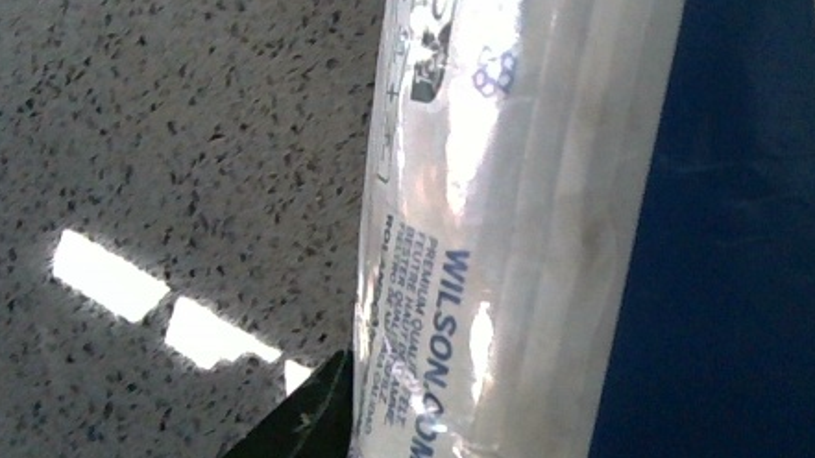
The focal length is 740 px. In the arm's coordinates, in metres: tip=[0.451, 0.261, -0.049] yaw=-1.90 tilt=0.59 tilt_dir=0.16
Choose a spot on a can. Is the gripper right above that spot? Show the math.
Can: at (719, 19)
Going straight down, the gripper lands at: (570, 377)
Error right in the picture ≈ 0.019 m
Error up in the picture ≈ 0.039 m
Picture right, in the arm's axes = (cos(yaw), sin(yaw)) = (cos(-1.90), sin(-1.90)) = (-0.323, -0.946)
Picture up, in the arm's axes = (-sin(yaw), cos(yaw)) = (0.946, -0.323)
Move = error right × picture right + error up × picture up = 0.019 × (-0.323, -0.946) + 0.039 × (0.946, -0.323) = (0.031, -0.031) m
Goal = tip + move = (0.451, 0.261) + (0.031, -0.031) = (0.482, 0.230) m
Length of the move = √(0.031² + (-0.031)²) = 0.044 m
Lined up (within 0.02 m)? 0.044 ≥ 0.02, so no
